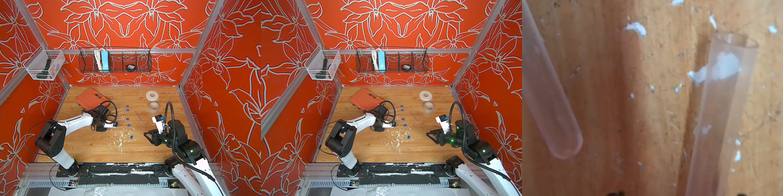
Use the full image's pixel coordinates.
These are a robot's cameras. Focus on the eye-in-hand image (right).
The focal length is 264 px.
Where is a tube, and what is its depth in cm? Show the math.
Pixel: (711, 124)
Opposite edges: (690, 165), (728, 173)
Apparent span = √((728 - 690)² + (173 - 165)²) = 39 px
Actual span ≈ 1.6 cm
Distance = focal length · actual span / apparent span = 264 · 1.6 / 39 = 10.8 cm
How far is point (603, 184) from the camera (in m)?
0.12
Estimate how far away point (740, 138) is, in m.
0.10
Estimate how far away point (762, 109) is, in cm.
9.7
